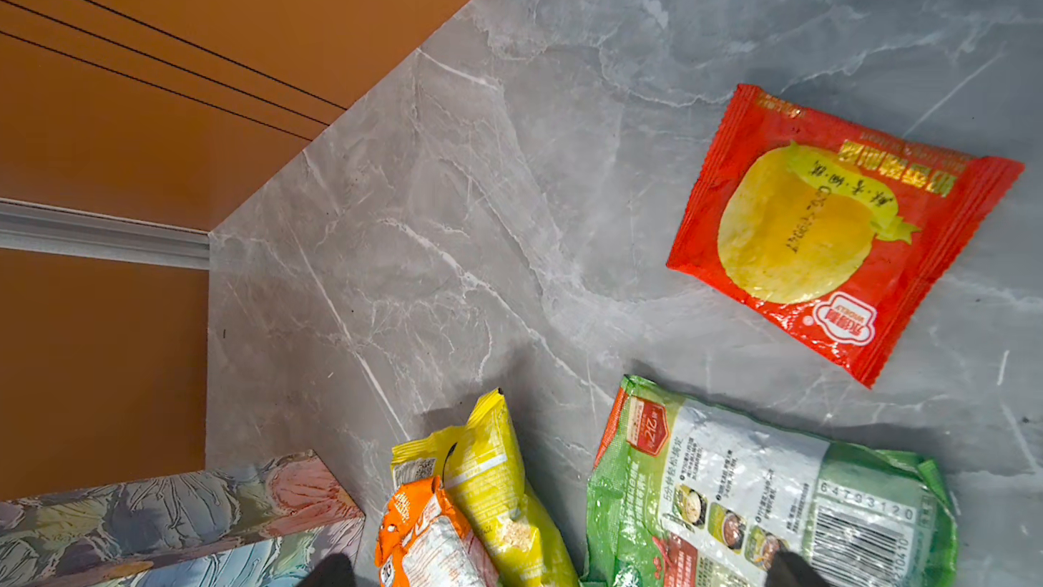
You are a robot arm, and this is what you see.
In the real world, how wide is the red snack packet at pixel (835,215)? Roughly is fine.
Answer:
about 10 centimeters
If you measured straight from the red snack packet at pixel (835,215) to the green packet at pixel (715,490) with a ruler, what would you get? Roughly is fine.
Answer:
about 12 centimeters
